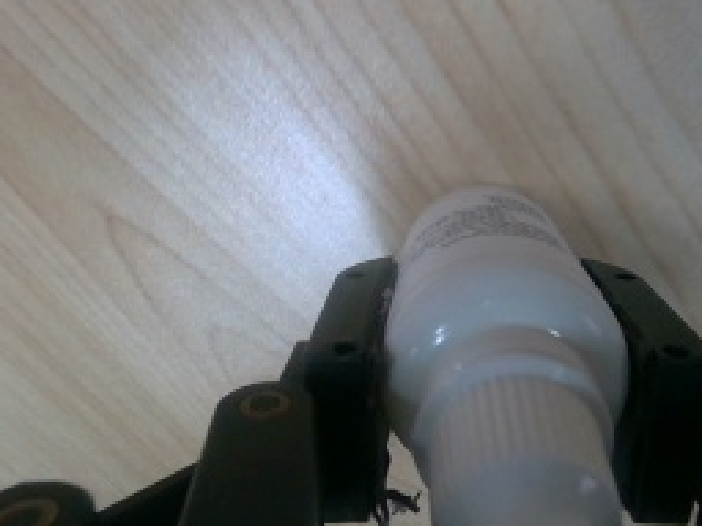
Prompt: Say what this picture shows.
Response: A black gripper holds a white bottle with a ridged cap above or against a pale wood-grain surface.

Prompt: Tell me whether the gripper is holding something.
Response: Yes, the gripper has an object held between its jaws.

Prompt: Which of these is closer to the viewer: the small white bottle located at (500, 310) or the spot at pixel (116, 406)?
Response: The small white bottle located at (500, 310).

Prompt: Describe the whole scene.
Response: A white bottle with a ridged cap and some small dark print is held between two black gripper jaws at the lower right. Behind it is a light wood-grain surface with a bright patch of glare near the middle. More dark gripper parts extend along the bottom toward the left corner.

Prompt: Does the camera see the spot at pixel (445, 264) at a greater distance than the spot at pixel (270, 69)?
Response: No.

